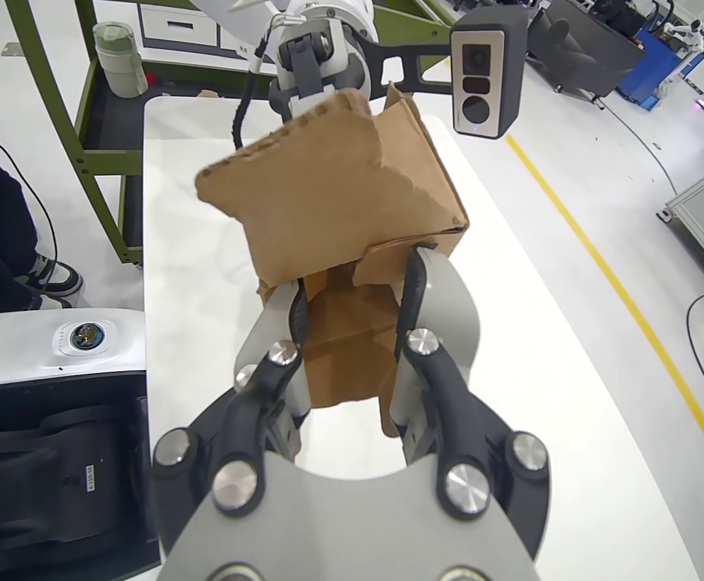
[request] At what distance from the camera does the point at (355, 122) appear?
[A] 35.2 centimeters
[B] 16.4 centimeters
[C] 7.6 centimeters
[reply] C
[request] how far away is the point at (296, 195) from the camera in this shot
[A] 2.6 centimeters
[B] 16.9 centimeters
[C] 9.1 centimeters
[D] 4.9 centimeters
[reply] C
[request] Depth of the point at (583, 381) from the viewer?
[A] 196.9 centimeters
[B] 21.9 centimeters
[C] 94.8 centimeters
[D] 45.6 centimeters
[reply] D
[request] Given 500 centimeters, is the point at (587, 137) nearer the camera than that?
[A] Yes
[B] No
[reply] A
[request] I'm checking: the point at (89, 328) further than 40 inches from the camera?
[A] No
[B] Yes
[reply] A
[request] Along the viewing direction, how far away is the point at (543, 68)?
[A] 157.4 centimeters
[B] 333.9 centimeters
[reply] B
